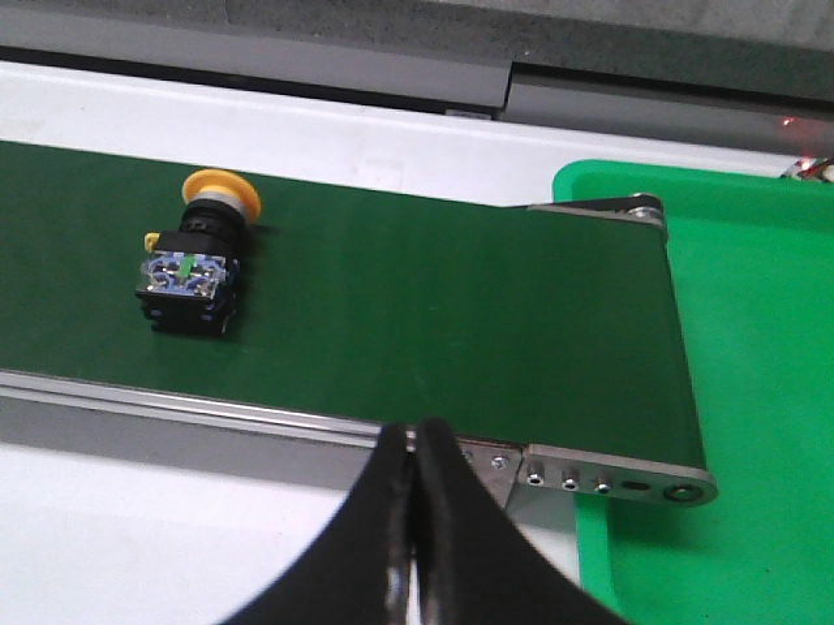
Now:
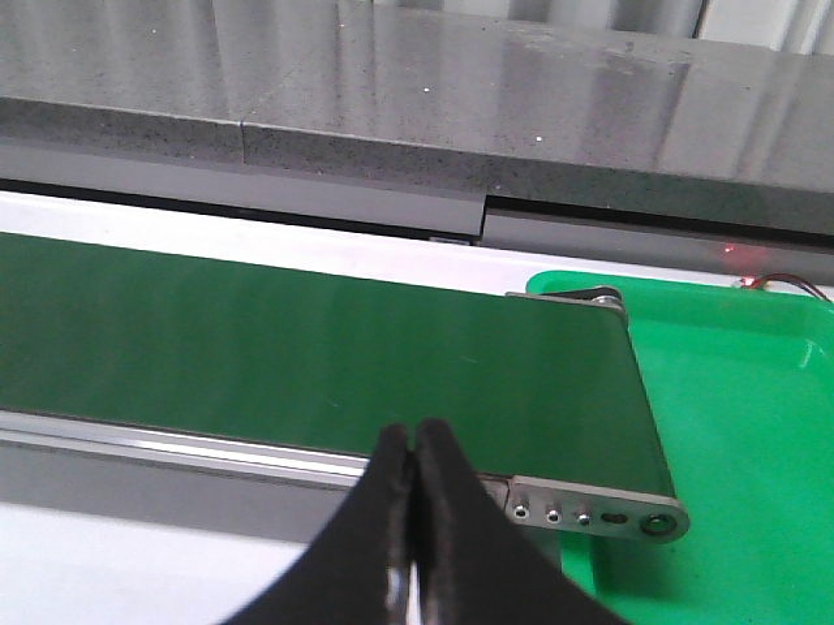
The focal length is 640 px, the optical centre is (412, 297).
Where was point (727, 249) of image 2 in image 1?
[787, 121]
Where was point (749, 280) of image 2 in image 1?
[807, 164]
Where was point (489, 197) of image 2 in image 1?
[516, 64]
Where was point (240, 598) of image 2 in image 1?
[243, 545]
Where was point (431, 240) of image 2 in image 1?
[447, 114]
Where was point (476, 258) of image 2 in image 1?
[498, 138]
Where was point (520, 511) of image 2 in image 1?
[534, 479]
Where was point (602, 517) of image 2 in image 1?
[622, 484]
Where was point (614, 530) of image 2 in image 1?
[634, 495]
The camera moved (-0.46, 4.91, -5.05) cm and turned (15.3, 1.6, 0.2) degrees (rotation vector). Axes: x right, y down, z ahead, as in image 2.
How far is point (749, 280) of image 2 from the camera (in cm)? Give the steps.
Same point in image 1: (807, 164)
Lens distortion: small
Corrected for the turn = (807, 164) rotated by (-15.3, -1.6, -0.2) degrees = (775, 336)
Disparity in y = 336 − 280 = 56 px
Pixels from centre = 336 − 297 = 39 px
Depth = (focal length × move down − pixels from centre × move ahead) ÷ disparity = (640 × 4.91 − 39 × (-5.05)) ÷ 56 = (3142.4 − (-196.95)) ÷ 56 = 3339.35 ÷ 56 = 59.6 cm
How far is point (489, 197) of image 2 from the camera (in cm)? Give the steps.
Same point in image 1: (516, 64)
Lens distortion: small
Corrected for the turn = (516, 64) rotated by (-15.3, -1.6, -0.2) degrees = (492, 245)
Disparity in y = 245 − 197 = 48 px
Pixels from centre = 245 − 297 = -52 px
Depth = (focal length × move down − pixels from centre × move ahead) ÷ disparity = (640 × 4.91 − (-52) × (-5.05)) ÷ 48 = (3142.4 − 262.6) ÷ 48 = 2879.8 ÷ 48 = 60.0 cm
